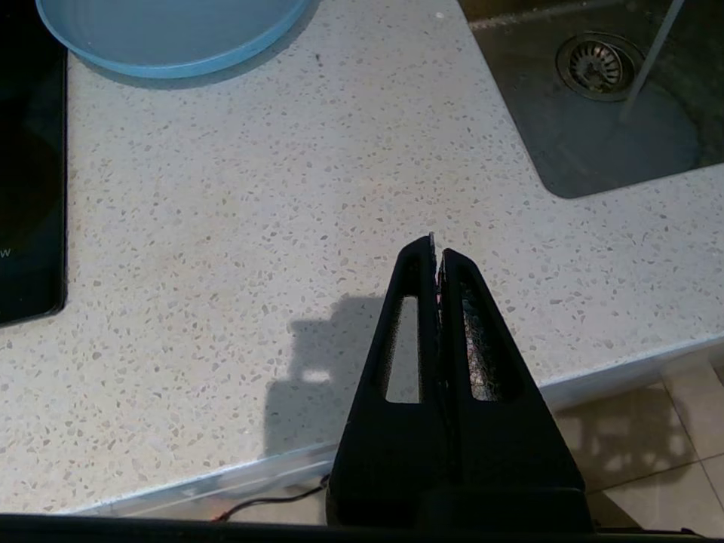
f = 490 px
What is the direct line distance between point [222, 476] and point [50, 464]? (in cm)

8.4 cm or so.

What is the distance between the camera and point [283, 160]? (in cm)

Roughly 31.3 cm.

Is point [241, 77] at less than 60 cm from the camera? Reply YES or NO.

YES

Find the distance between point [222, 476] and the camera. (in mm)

Maybe 244 mm.

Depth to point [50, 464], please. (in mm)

Its depth is about 244 mm.

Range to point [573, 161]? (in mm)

Roughly 557 mm from the viewpoint.

